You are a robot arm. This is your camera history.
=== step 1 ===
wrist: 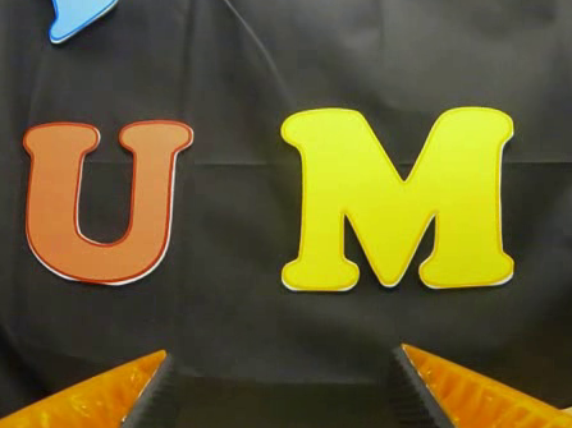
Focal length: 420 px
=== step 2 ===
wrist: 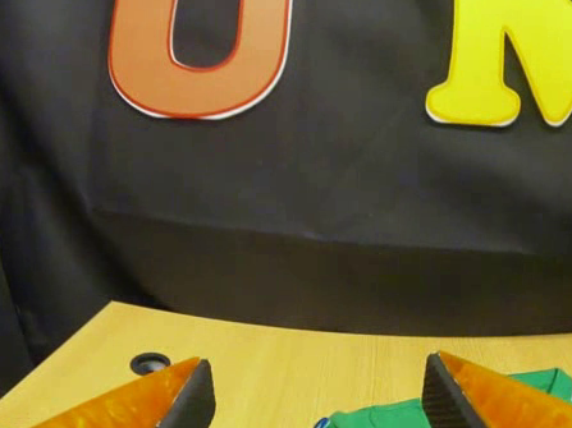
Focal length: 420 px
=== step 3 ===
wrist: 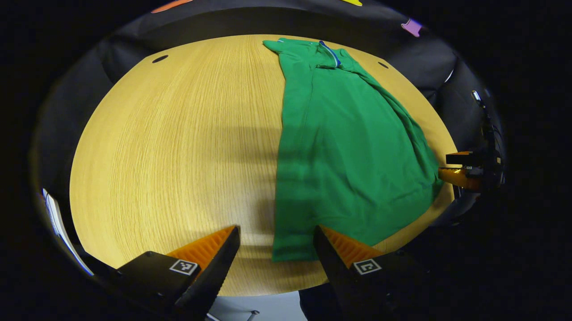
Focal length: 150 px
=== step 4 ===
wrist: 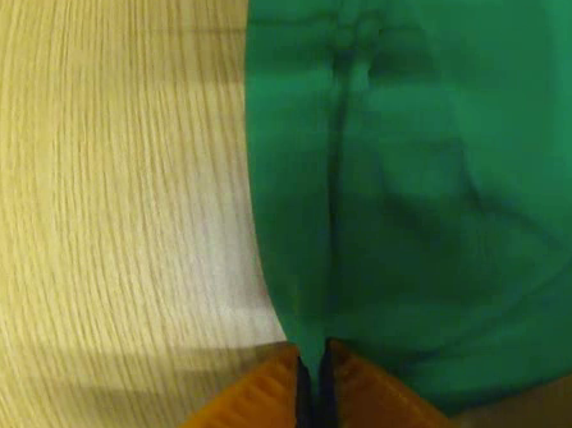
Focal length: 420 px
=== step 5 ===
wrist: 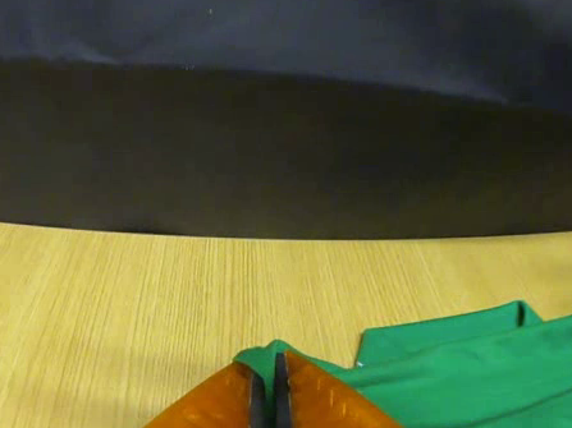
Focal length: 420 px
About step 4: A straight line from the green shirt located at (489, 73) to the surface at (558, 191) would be 52 millimeters long.
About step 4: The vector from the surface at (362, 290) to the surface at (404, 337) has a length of 24 millimeters.
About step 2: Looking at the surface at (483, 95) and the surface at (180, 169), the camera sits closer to the surface at (483, 95).
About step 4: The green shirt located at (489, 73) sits 118 millimeters from the camera.
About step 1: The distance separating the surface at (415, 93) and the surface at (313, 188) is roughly 209 millimeters.
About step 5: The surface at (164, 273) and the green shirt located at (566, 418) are 307 millimeters apart.
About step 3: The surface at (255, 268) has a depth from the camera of 101 millimeters.
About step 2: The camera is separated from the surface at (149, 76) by 439 millimeters.
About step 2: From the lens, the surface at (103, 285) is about 569 millimeters away.
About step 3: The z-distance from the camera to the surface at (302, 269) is 108 millimeters.
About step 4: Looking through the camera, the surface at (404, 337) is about 122 millimeters away.
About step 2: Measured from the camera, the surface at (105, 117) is 463 millimeters away.
